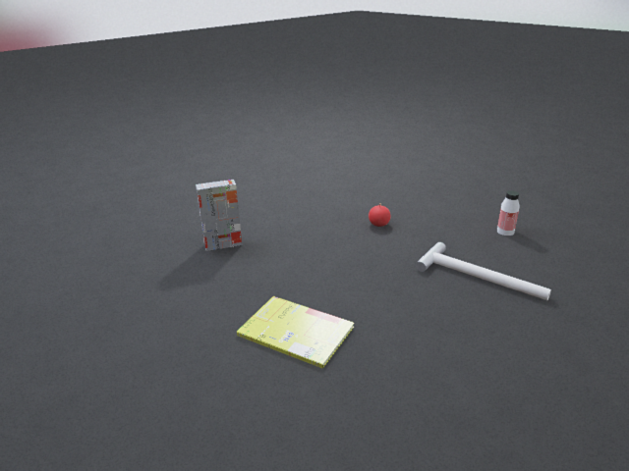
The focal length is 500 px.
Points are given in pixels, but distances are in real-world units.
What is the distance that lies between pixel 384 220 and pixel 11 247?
38.94 inches

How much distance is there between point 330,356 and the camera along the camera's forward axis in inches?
37.00

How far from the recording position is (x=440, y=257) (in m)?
1.20

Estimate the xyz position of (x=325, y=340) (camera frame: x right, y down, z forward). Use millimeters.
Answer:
(22, 202, 964)

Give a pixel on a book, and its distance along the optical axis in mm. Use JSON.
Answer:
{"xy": [297, 331], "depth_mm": 991}

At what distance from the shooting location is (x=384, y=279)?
1162 millimetres

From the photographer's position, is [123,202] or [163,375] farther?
[123,202]

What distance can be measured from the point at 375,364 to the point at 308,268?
1.153ft

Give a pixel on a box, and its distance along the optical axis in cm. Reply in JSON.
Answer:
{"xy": [219, 214], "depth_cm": 125.0}

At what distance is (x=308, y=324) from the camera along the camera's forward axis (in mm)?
1009

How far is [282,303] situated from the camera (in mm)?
1070

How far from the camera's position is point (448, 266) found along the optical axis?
3.889 feet

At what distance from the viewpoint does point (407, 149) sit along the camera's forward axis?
6.309 ft

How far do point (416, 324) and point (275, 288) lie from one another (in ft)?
1.05

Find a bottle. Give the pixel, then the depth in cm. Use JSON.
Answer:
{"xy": [508, 214], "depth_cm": 129.9}

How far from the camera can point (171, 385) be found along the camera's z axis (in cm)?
88.7

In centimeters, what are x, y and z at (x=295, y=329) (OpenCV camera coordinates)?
(-3.8, 18.6, 99.6)

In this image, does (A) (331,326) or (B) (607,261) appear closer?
(A) (331,326)

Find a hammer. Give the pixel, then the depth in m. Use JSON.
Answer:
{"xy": [480, 272], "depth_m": 1.142}

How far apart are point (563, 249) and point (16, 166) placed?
1839 millimetres

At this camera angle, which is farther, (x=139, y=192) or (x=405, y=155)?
(x=405, y=155)
